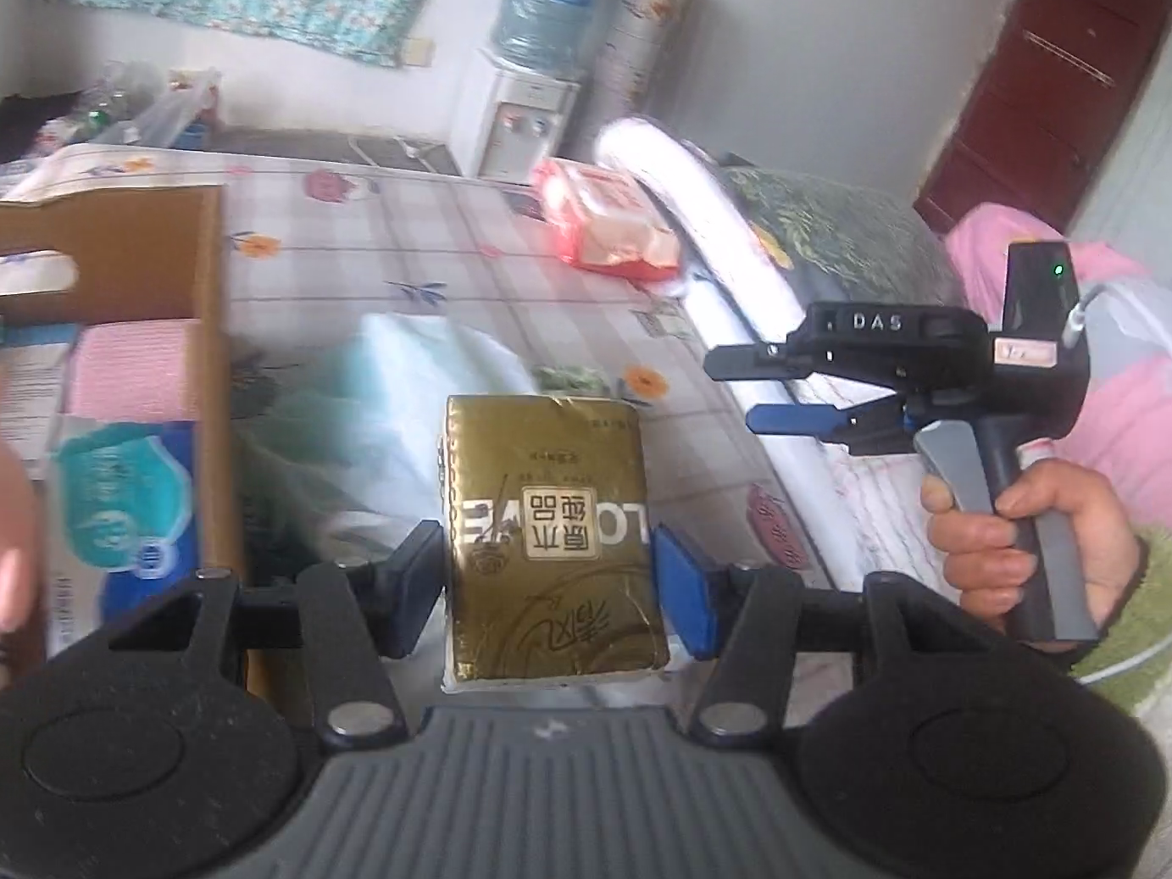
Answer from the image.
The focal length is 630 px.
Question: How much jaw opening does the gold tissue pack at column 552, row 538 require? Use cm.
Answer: Something like 4.5 cm.

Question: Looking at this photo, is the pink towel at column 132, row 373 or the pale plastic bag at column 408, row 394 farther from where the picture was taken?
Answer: the pink towel

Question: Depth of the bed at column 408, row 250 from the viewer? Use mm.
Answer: Approximately 552 mm.

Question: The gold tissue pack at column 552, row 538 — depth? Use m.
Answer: Close to 0.137 m.

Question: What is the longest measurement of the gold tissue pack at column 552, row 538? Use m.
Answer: Somewhere around 0.065 m.

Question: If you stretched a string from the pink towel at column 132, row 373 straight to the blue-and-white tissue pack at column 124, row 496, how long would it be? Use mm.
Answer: approx 106 mm

